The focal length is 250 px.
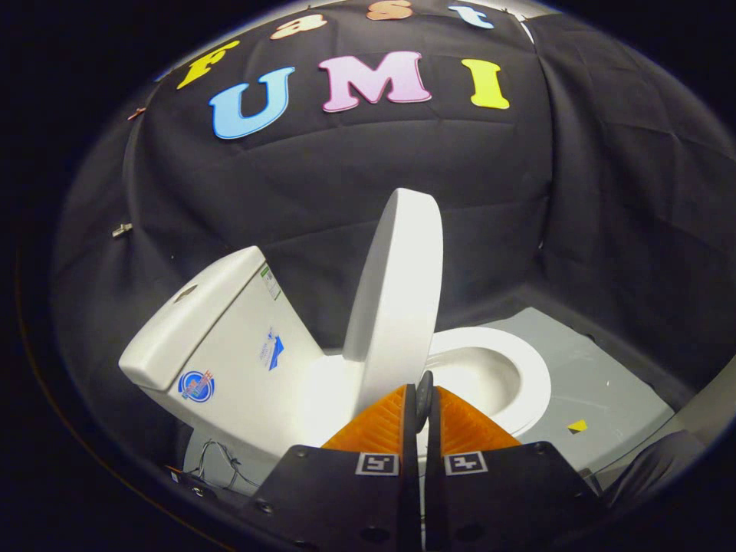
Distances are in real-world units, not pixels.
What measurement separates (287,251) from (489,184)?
2.622ft

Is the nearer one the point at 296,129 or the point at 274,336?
the point at 274,336

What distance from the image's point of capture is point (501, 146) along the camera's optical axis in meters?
0.70

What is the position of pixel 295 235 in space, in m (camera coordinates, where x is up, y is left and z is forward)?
(0.161, 0.263, 0.846)

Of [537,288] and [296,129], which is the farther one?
[537,288]

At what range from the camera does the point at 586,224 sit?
0.69 meters

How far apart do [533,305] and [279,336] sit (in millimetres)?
1275

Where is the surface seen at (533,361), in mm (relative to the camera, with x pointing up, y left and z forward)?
(-220, -351, 421)

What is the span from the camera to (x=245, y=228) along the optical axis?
2.659 feet

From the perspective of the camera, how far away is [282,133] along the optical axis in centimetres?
65.2

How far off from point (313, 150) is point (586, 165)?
39.83 inches

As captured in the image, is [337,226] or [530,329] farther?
[530,329]

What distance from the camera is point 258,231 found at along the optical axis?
2.696ft

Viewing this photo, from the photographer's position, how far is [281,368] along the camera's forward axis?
1.316 ft

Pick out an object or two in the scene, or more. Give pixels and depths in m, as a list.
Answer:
- tank (219, 337): 0.282 m
- grey floor panel (599, 376): 0.598 m
- small yellow marker (577, 425): 0.457 m
- open bowl (491, 372): 0.539 m

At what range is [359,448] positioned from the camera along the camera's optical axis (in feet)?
0.24

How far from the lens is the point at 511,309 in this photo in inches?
44.59

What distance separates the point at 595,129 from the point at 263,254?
137.4cm
